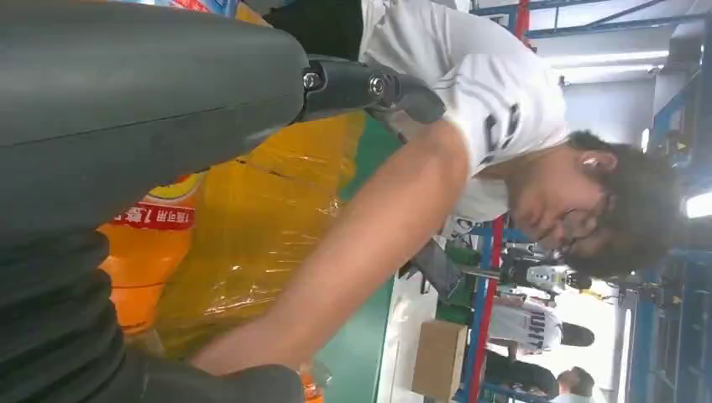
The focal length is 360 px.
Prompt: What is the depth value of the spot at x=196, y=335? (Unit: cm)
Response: 32.2 cm

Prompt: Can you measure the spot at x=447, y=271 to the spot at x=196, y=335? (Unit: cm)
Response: 72.9 cm

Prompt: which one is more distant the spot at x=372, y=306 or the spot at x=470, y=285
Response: the spot at x=470, y=285

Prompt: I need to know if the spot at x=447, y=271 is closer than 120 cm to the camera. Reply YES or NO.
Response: YES

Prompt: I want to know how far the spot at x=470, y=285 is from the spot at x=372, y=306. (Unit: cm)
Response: 156.6 cm

